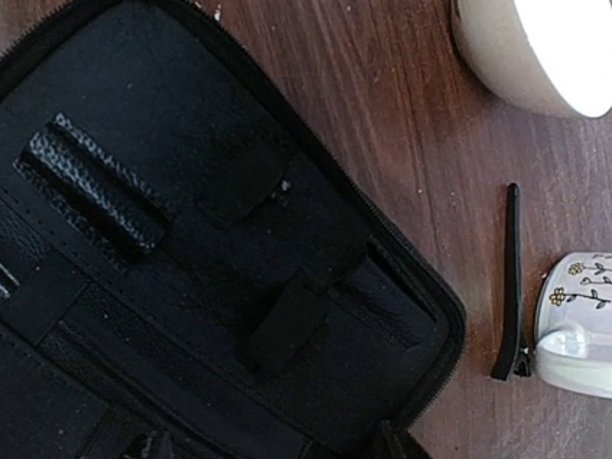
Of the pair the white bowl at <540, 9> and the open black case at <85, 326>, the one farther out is the white bowl.
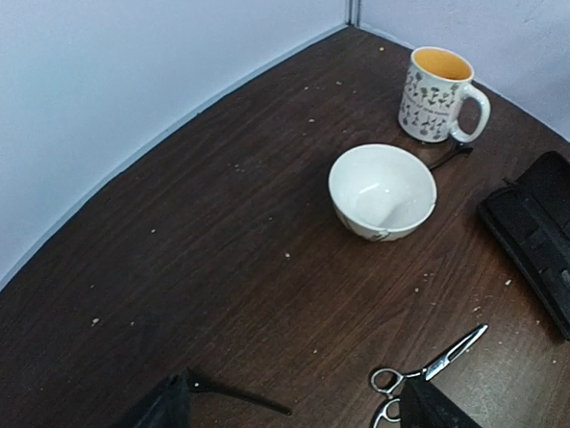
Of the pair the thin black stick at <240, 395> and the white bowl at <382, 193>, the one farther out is the white bowl.
